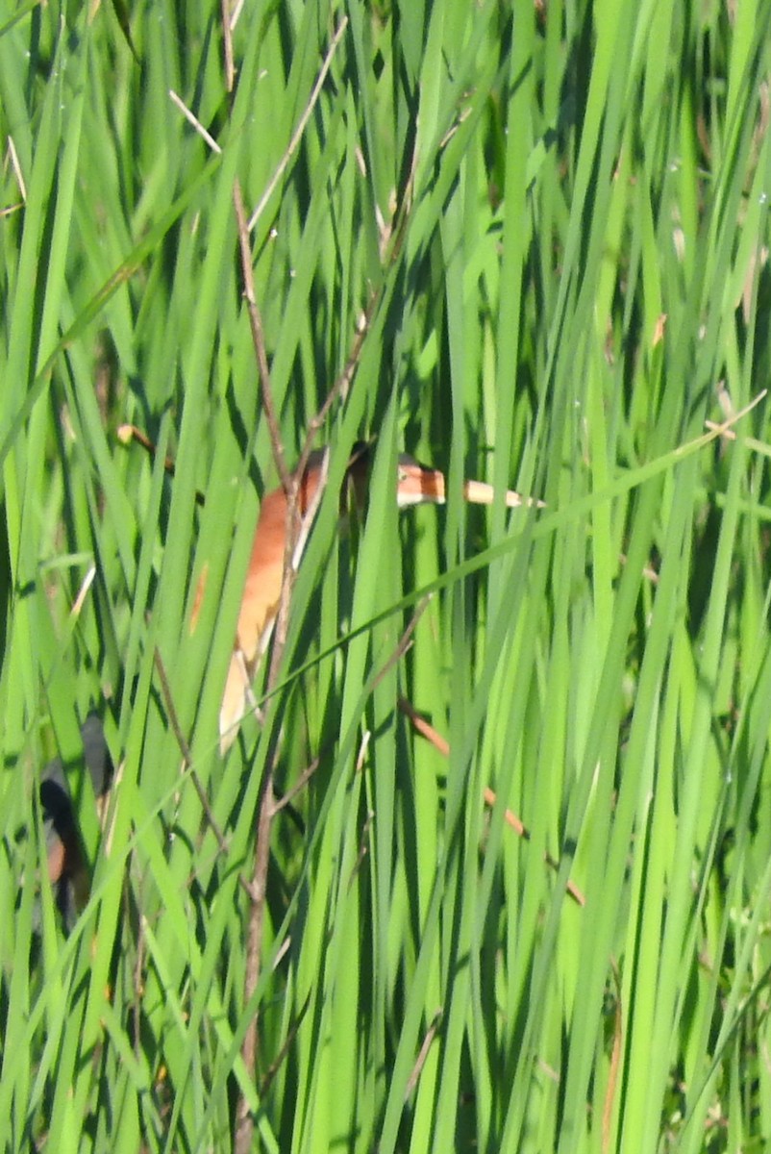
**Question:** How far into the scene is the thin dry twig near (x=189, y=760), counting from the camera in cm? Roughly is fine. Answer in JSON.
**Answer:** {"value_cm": 70}

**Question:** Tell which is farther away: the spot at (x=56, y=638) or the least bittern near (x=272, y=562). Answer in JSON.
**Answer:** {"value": "least bittern near (x=272, y=562)"}

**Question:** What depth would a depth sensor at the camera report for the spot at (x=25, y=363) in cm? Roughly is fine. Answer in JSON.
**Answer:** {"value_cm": 71}

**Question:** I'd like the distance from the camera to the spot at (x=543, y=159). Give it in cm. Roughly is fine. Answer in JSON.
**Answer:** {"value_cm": 70}

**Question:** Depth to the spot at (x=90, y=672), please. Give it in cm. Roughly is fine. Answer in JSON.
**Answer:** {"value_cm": 75}

